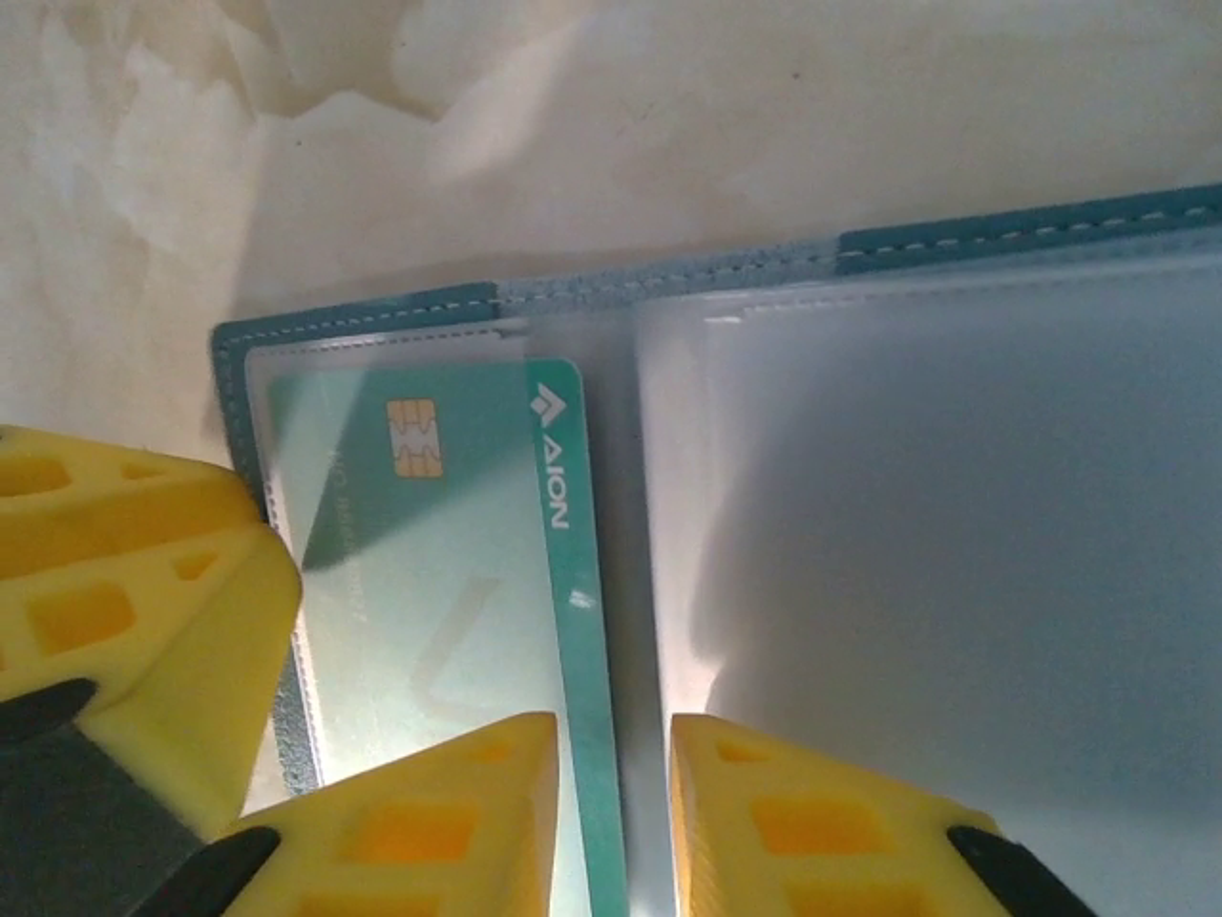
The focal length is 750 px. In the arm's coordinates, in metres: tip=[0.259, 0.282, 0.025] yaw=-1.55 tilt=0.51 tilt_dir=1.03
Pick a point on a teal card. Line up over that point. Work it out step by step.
Teal card: pixel (430, 497)
Going straight down, the gripper lands at: (649, 710)
Error right in the picture ≈ -0.032 m
Error up in the picture ≈ 0.028 m
Picture right, in the arm's axes = (cos(yaw), sin(yaw)) = (cos(-1.55), sin(-1.55)) = (0.021, -1.000)
Picture up, in the arm's axes = (-sin(yaw), cos(yaw)) = (1.000, 0.021)
Move = error right · picture right + error up · picture up = -0.032 · (0.021, -1.000) + 0.028 · (1.000, 0.021) = (0.027, 0.033) m
New position = tip + move = (0.259, 0.282) + (0.027, 0.033) = (0.286, 0.315) m
Length of the move = √(0.027² + 0.033²) = 0.043 m
Lined up to begin with (within 0.02 m)? 0.043 ≥ 0.02, so no
